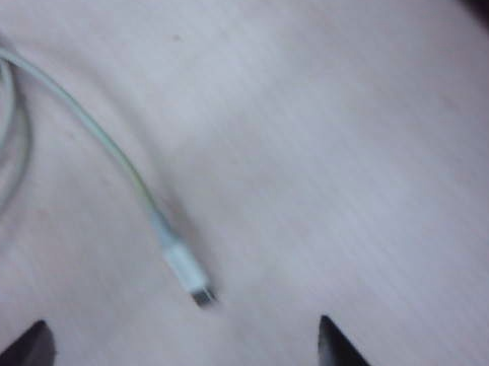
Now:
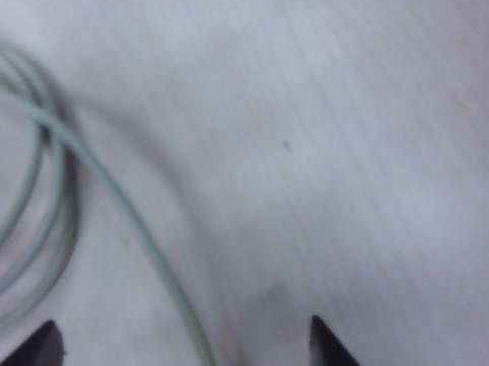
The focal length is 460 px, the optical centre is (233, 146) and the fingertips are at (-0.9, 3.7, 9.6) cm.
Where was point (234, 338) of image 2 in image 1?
[166, 184]
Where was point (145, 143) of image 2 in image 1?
[73, 60]
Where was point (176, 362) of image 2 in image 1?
[125, 214]
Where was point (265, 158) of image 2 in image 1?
[162, 49]
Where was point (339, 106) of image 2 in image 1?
[208, 2]
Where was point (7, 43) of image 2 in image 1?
out of view
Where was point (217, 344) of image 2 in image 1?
[154, 191]
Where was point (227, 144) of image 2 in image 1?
[134, 46]
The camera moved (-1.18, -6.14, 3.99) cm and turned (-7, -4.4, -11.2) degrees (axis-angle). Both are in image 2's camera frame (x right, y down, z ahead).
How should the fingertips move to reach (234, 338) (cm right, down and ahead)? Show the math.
In image 1: (166, 184)
Lens distortion: small
Without the rotation = (166, 184) rotated by (7, 4.4, 11.2) degrees = (201, 118)
Parallax in y = 118 - 338 = -220 px
Pixels from centre = 118 - 146 = -28 px
Depth = (focal length * move down - pixels from centre * move ahead) / parallax = (460 * (-6.14) - (-28) * 3.99) / (-220) = (-2824.4 - (-111.72)) / (-220) = -2712.68 / (-220) = 12.3 cm
Right of the camera = (x - centre x) * depth / focal length = (234 - 233) * 12.3 / 460 = 0.0 cm
Down from the camera = (y - centre y) * depth / focal length = (338 - 146) * 12.3 / 460 = 5.1 cm
Offset = (right, down, depth) - fingertips = (0.0, 5.1, 12.3) - (-0.9, 3.7, 9.6) = (0.9, 1.4, 2.7) cm
Is that point where the fingertips would close? no
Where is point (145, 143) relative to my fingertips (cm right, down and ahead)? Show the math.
In image 1: (73, 60)
Lens distortion: small
Without the rotation = (73, 60) rotated by (7, 4.4, 11.2) degrees = (132, -24)
Parallax in y = -24 - 143 = -167 px
Pixels from centre = -24 - 146 = -170 px
Depth = (focal length * move down - pixels from centre * move ahead) / parallax = (460 * (-6.14) - (-170) * 3.99) / (-167) = (-2824.4 - (-678.3)) / (-167) = -2146.1 / (-167) = 12.9 cm
Right of the camera = (x - centre x) * depth / focal length = (145 - 233) * 12.9 / 460 = -2.5 cm
Down from the camera = (y - centre y) * depth / focal length = (143 - 146) * 12.9 / 460 = -0.1 cm
Offset = (right, down, depth) - fingertips = (-2.5, -0.1, 12.9) - (-0.9, 3.7, 9.6) = (-1.6, -3.8, 3.3) cm
Is that point where the fingertips would close? no
